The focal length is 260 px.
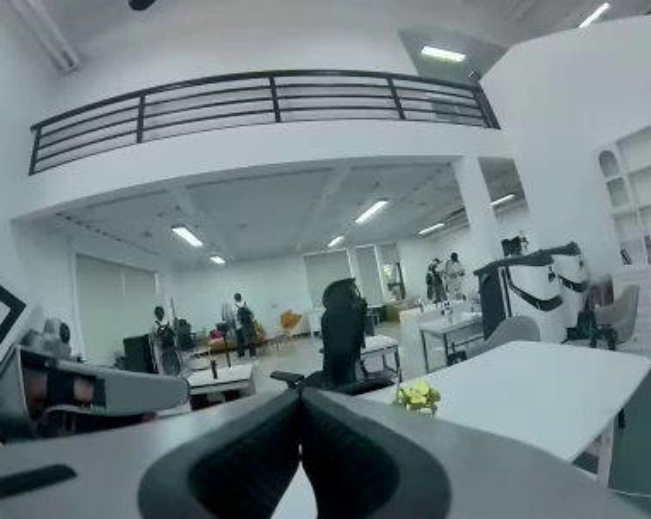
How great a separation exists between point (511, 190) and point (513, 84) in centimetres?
262.0

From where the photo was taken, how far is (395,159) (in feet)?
8.81

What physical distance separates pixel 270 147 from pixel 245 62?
4.853 ft

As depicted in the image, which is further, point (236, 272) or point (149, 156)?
point (236, 272)

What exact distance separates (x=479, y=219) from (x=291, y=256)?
413.0 centimetres

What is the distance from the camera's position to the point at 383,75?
286.1cm

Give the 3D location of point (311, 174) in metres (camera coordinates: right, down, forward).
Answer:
(-0.160, -1.044, 3.091)

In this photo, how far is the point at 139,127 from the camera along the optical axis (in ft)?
7.00

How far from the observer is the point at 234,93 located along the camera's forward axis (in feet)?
8.00

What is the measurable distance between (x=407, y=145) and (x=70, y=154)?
3748 millimetres

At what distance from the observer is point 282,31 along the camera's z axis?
2.77 meters

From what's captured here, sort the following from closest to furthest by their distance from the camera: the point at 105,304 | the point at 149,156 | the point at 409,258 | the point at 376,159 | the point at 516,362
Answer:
the point at 516,362 → the point at 149,156 → the point at 376,159 → the point at 105,304 → the point at 409,258

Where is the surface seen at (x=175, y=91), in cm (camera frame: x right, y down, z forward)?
(-162.2, -188.7, 228.4)

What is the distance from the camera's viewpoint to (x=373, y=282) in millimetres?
6266

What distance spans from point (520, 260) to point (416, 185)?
2461 mm

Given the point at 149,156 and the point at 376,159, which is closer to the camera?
the point at 149,156

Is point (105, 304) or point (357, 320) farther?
point (105, 304)

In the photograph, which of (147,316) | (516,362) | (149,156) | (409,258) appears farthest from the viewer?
(409,258)

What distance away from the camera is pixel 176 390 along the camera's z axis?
182 mm

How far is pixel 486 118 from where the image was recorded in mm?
3160

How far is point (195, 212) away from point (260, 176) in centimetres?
121.3

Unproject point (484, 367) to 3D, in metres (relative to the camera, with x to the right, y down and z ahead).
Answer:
(0.572, 0.381, 0.811)

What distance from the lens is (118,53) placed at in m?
2.20
